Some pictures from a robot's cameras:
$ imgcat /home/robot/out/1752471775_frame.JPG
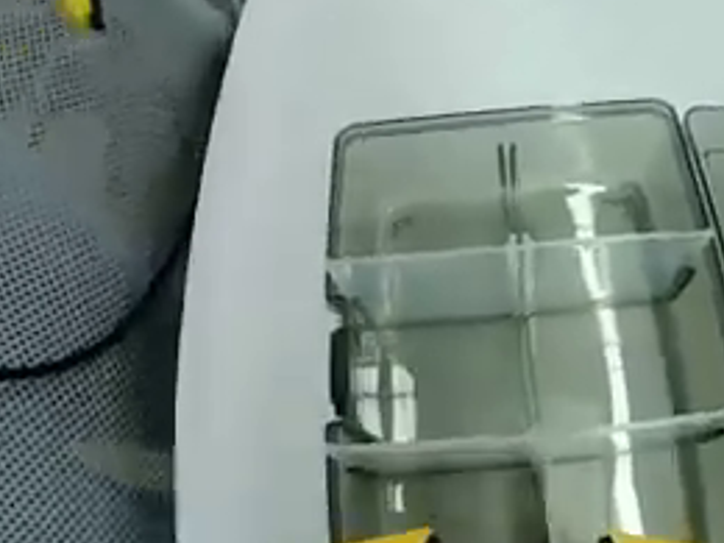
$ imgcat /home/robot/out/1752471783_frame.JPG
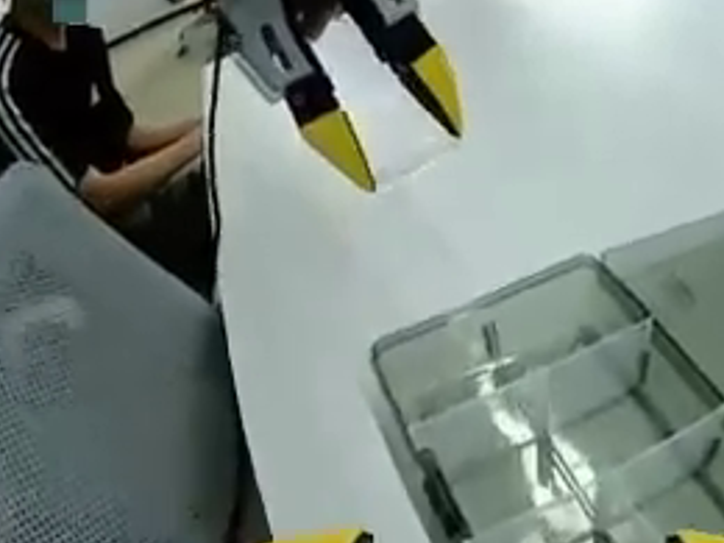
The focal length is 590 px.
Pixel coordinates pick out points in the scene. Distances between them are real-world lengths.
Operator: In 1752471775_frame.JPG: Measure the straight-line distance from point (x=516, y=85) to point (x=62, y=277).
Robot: Straight line: 21.8 cm.
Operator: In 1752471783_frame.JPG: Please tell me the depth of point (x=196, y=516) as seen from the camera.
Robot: 27.9 cm from the camera.
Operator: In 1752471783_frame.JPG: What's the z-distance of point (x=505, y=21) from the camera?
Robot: 63.3 cm.
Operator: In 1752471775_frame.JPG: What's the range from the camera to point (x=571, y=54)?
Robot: About 24.9 cm.
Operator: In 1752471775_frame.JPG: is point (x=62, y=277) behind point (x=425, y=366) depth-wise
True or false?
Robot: True
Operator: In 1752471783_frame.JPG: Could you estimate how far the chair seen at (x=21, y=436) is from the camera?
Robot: Around 23.0 cm.
